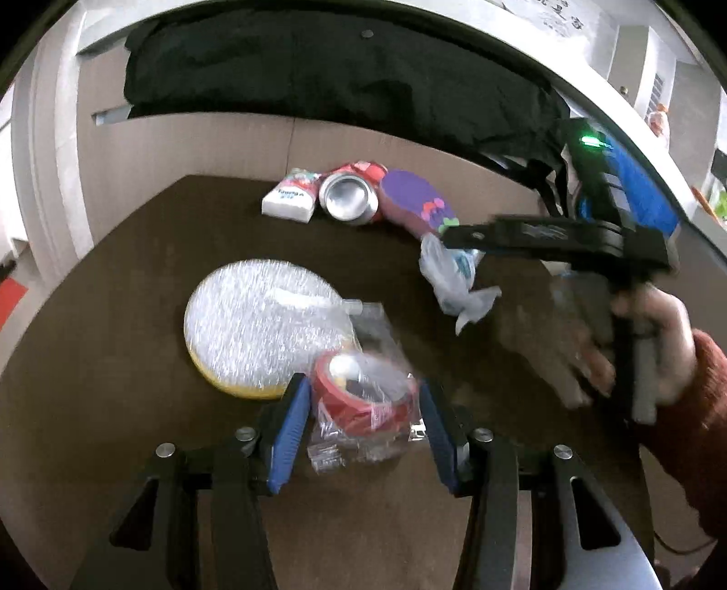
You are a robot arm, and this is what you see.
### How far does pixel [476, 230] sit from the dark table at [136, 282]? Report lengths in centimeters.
Somewhere around 26.2 centimeters.

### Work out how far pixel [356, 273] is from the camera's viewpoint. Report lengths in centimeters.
About 24.1 centimeters from the camera.

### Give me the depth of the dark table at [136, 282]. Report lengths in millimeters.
169 millimeters.

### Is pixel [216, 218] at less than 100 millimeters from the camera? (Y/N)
N

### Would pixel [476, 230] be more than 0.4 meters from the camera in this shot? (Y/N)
N

